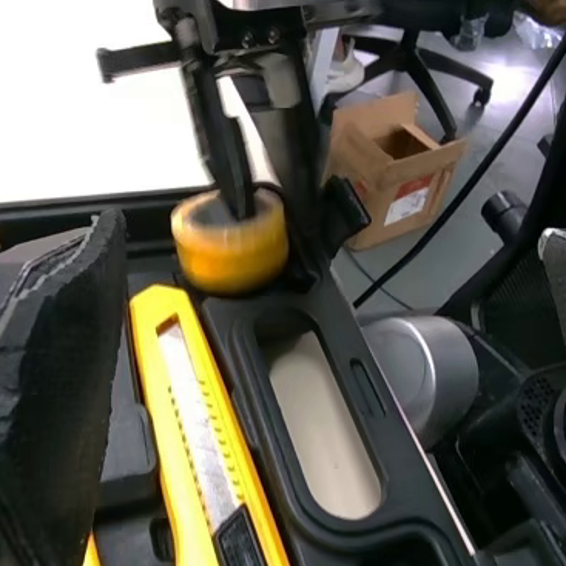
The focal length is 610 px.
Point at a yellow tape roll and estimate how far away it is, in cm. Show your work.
Position in the image: (225, 253)
Opposite edges: (176, 246), (286, 237)
Span in the image = √((286 - 176)² + (246 - 237)²) = 110 px
Physical span ≈ 4.7 cm
Distance from the camera = focal length · physical span / span in the image = 610 · 4.7 / 110 = 26.1 cm
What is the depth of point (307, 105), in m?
0.24
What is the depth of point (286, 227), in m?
0.27
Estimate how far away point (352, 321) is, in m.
0.26
